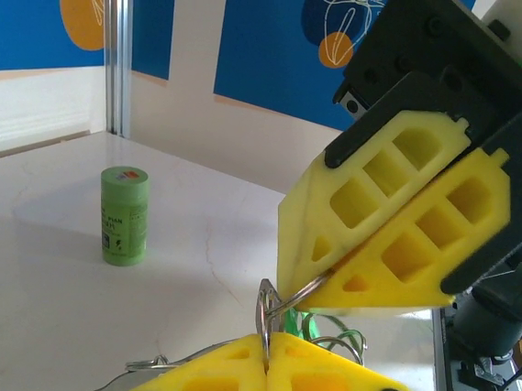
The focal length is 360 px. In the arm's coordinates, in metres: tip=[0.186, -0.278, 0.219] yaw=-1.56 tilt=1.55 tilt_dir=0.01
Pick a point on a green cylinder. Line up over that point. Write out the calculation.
Green cylinder: at (124, 183)
Going straight down, the gripper lands at: (268, 353)
Gap right in the image ≈ -0.134 m
Gap up in the image ≈ 0.282 m
Image right, in the arm's axes = (cos(yaw), sin(yaw)) = (cos(-1.56), sin(-1.56)) = (0.011, -1.000)
Image up, in the arm's axes = (-sin(yaw), cos(yaw)) = (1.000, 0.011)
Move = gap right × image right + gap up × image up = -0.134 × (0.011, -1.000) + 0.282 × (1.000, 0.011) = (0.281, 0.137) m
Goal = tip + move = (0.186, -0.278) + (0.281, 0.137) = (0.467, -0.141) m
Distance to move = √(0.281² + 0.137²) = 0.313 m
Already lined up (within 0.02 m)? 0.313 ≥ 0.02, so no
